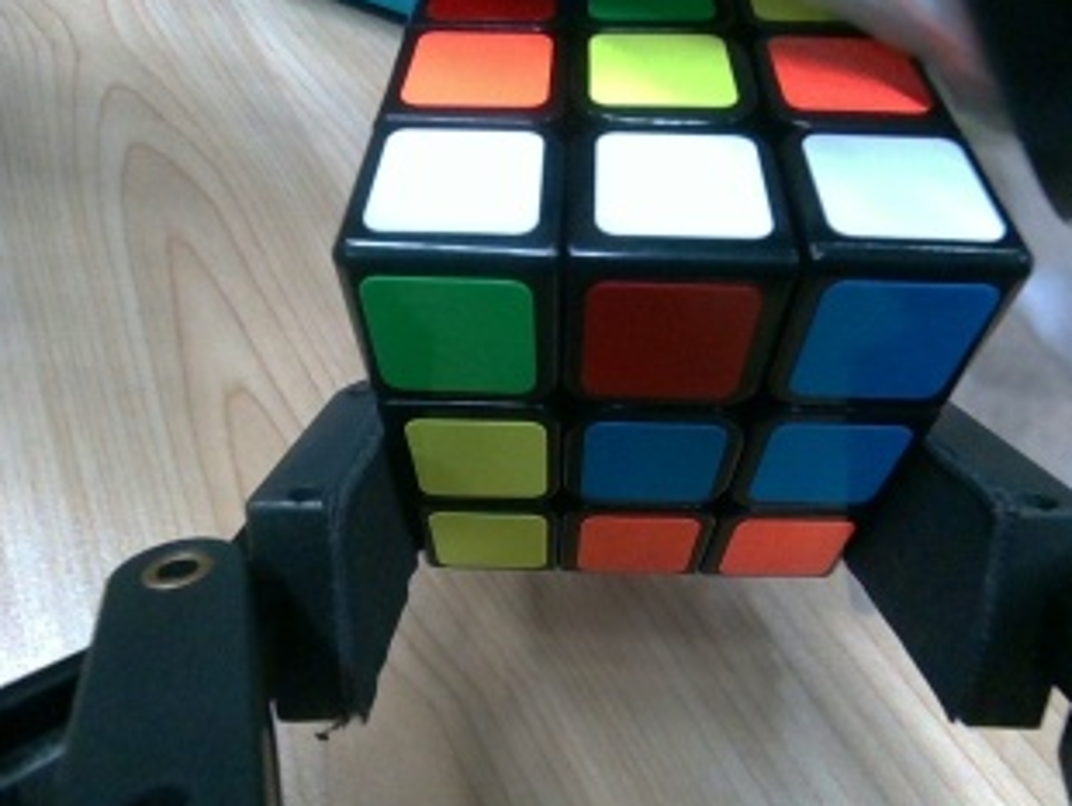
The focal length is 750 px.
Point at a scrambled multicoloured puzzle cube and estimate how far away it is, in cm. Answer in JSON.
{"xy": [686, 261], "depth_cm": 5.7}
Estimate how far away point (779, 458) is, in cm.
7.5
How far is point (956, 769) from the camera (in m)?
0.142
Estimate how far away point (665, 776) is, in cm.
13.1
